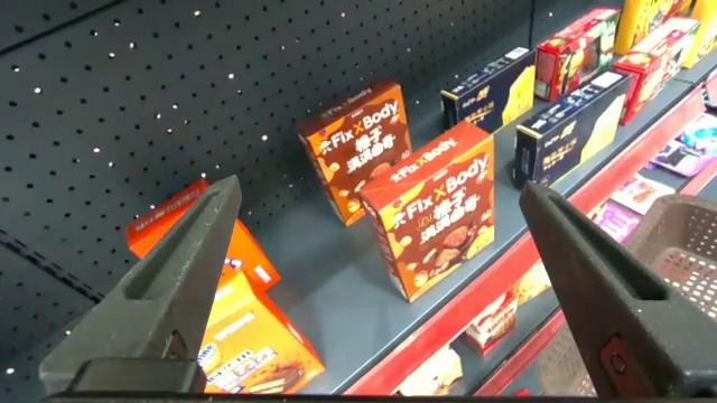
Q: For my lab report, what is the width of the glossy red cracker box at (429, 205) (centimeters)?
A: About 14.5 cm.
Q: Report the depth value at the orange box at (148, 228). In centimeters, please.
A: About 39.7 cm.
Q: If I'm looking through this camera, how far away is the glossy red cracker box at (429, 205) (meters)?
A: About 0.363 m.
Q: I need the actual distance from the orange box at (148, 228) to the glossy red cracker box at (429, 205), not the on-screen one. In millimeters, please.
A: About 303 mm.
